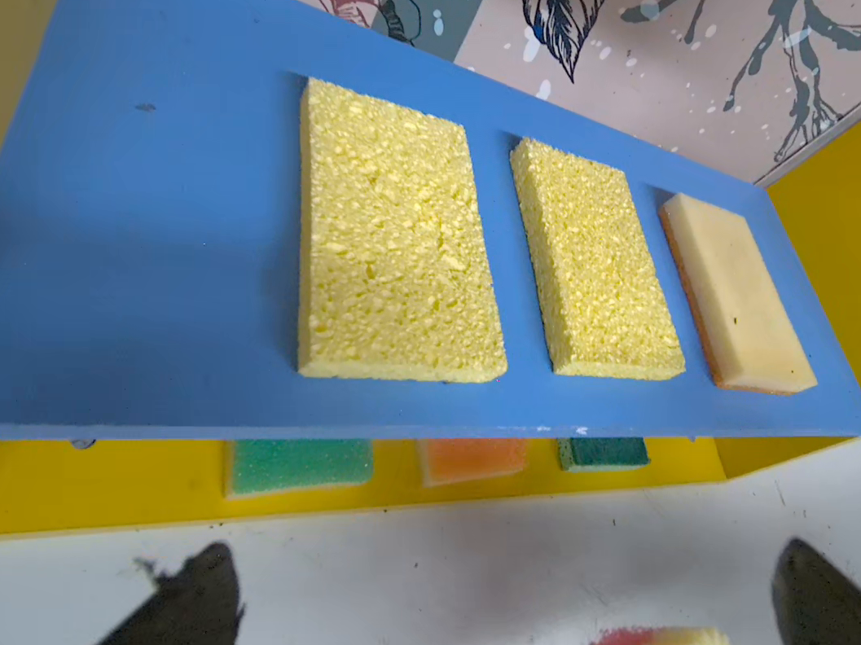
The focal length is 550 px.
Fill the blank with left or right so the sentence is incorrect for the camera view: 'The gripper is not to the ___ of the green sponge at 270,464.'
Right.
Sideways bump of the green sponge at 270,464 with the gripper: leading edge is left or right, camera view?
Left.
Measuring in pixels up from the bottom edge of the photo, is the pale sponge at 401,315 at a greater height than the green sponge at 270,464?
Yes.
